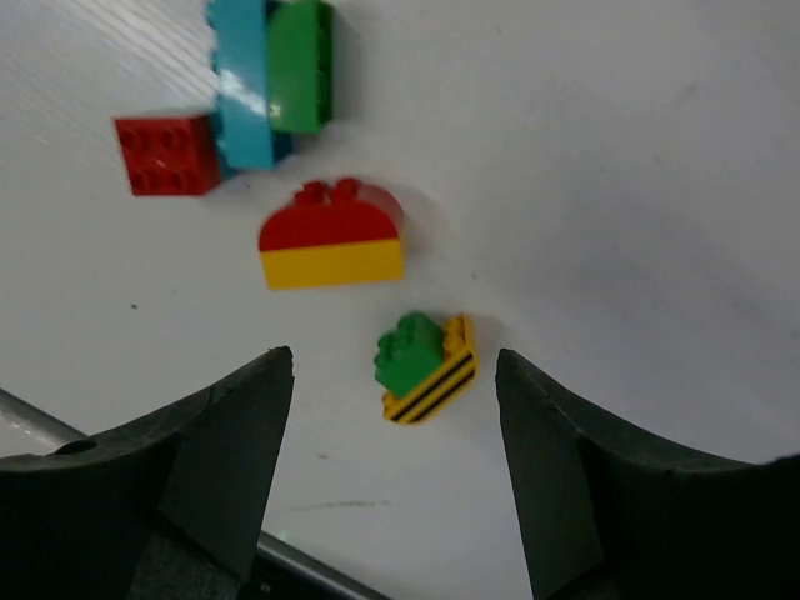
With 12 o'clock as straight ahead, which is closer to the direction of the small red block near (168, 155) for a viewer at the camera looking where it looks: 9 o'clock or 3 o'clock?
9 o'clock
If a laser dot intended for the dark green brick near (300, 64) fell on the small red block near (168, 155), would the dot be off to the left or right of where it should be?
left
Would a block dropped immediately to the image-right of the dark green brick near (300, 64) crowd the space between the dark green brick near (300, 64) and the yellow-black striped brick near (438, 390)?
yes
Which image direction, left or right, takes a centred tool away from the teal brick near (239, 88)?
right
